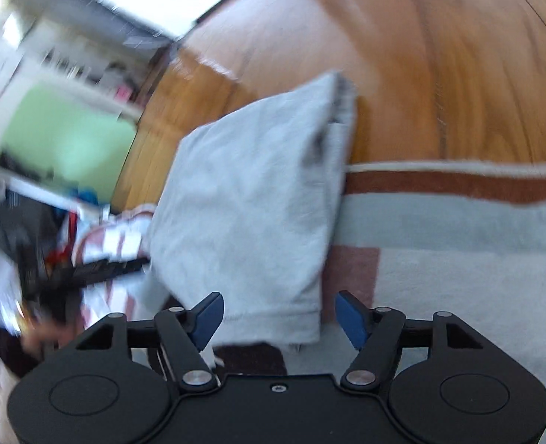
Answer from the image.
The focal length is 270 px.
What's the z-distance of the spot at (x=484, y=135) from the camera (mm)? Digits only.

177

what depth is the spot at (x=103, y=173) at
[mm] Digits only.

946

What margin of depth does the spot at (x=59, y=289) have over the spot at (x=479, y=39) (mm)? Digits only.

75

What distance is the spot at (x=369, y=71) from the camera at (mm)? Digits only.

290

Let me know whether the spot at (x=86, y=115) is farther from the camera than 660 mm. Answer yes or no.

yes

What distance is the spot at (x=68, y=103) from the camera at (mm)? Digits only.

818

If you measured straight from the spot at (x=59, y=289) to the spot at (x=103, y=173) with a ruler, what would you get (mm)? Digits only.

841

